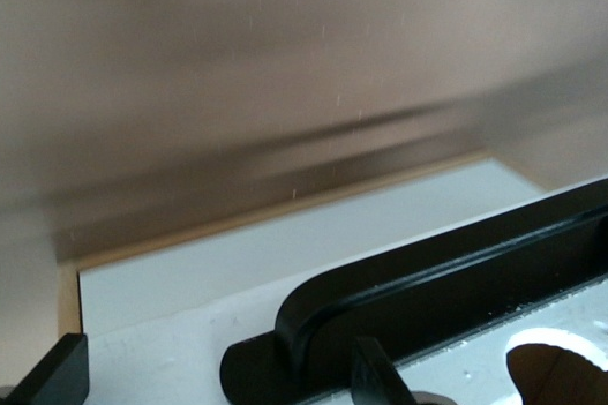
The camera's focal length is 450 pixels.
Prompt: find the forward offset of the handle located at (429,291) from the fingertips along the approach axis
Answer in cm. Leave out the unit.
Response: 1.7

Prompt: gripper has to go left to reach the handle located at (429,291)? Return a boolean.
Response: false

